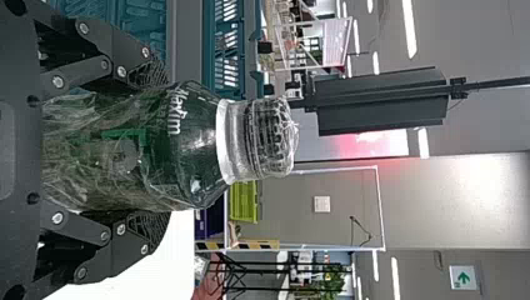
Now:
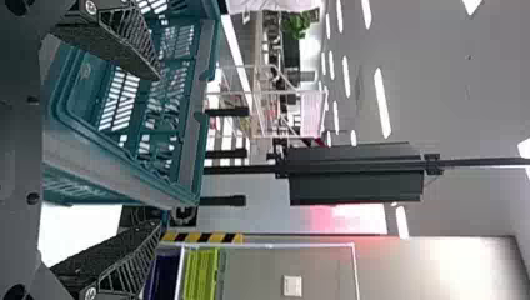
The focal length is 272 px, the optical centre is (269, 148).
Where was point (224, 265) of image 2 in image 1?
[261, 190]
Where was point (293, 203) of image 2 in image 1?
[321, 133]
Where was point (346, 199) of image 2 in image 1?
[372, 127]
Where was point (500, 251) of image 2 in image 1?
[516, 165]
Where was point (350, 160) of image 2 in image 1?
[376, 90]
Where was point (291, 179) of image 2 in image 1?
[319, 112]
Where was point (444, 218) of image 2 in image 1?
[466, 137]
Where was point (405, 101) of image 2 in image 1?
[434, 16]
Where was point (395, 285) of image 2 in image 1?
[414, 199]
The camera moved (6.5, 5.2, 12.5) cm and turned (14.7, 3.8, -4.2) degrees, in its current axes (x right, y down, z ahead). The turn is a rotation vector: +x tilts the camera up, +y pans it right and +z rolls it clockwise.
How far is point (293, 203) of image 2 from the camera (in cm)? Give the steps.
Same point in image 1: (321, 133)
Lens distortion: small
With the camera's turn undone = (321, 133) rotated by (-14.7, -3.8, 4.2) degrees = (302, 207)
Shift in x = 302 - 293 = 9 px, too small to triangulate
Depth ≈ 150.4 cm
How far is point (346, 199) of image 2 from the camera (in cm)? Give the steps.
Same point in image 1: (372, 127)
Lens distortion: small
With the camera's turn undone = (372, 127) rotated by (-14.7, -3.8, 4.2) degrees = (352, 204)
Shift in x = 352 - 346 = 6 px, too small to triangulate
Depth ≈ 146.9 cm
